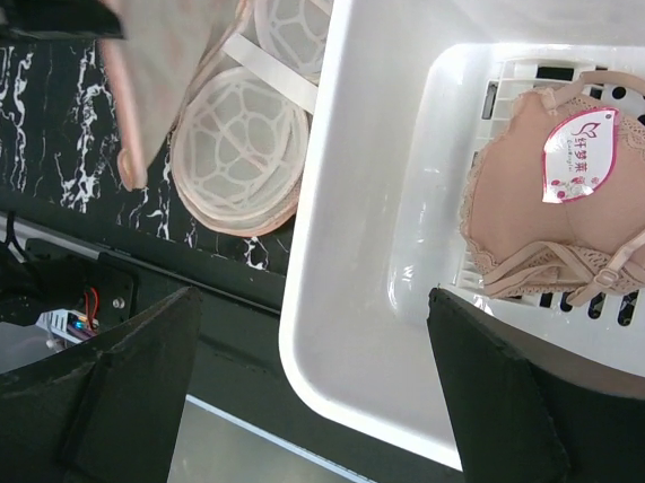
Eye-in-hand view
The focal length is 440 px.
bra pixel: (567, 204)
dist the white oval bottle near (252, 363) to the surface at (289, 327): Not in the image
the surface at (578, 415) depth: 6 cm
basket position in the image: (368, 193)
